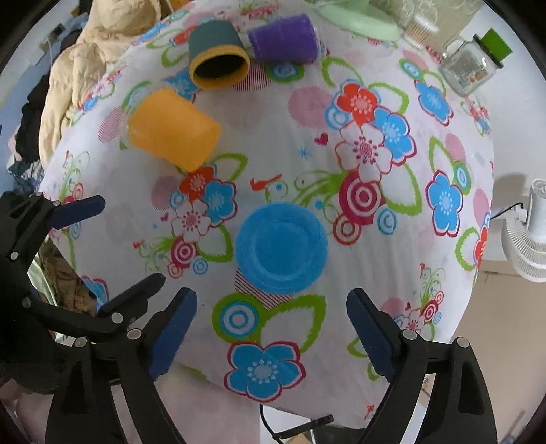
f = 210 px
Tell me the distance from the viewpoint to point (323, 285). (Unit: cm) 19.5 cm
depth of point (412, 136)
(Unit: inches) 8.0 in
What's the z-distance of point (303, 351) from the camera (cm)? 19.1 cm
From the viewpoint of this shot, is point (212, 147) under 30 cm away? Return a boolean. True
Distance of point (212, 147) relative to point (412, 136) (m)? 0.238 m
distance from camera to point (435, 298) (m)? 0.194 m
